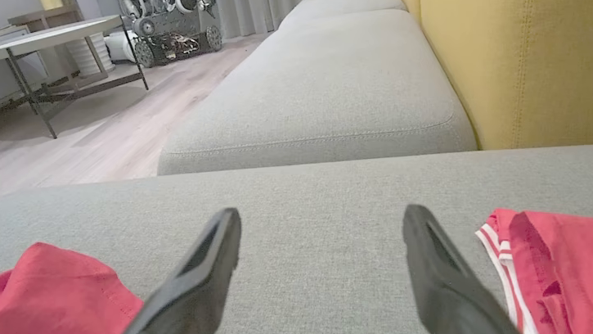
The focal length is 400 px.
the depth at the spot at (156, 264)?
35.2 cm
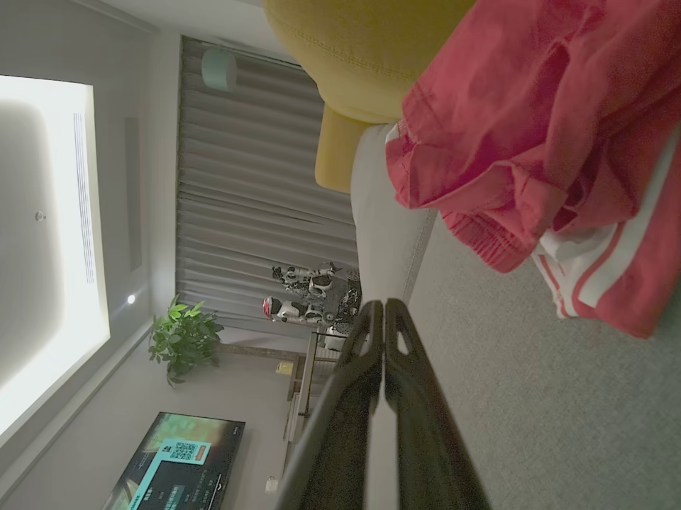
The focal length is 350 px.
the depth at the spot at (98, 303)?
334.0 cm
